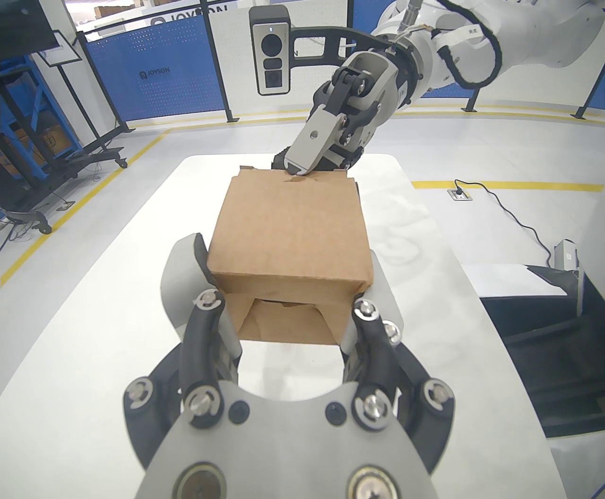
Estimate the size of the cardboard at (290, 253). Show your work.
True size ≈ 11.0 cm
Edges: (287, 342), (294, 176)
Apparent size = sqrt((294 - 287)^2 + (342 - 176)^2) = 166 px
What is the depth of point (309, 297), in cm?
10.8
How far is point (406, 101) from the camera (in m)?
0.219
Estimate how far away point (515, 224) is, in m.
1.213
